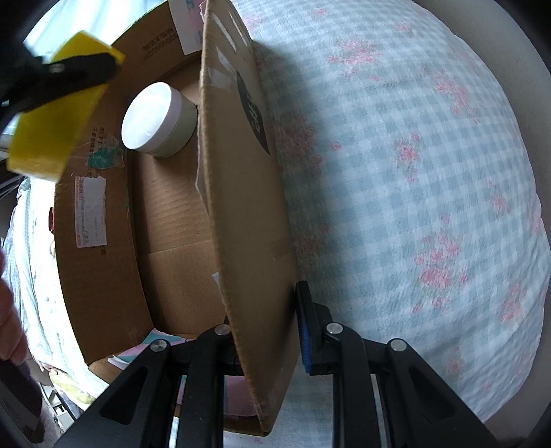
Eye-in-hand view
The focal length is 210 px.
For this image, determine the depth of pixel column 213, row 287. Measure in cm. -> 18.2cm
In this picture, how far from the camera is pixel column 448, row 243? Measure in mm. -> 125mm
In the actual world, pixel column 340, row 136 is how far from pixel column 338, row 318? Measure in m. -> 0.138m
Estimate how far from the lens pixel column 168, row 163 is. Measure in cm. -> 19.7cm
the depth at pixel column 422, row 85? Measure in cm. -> 12.3cm
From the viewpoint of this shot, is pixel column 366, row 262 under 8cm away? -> No
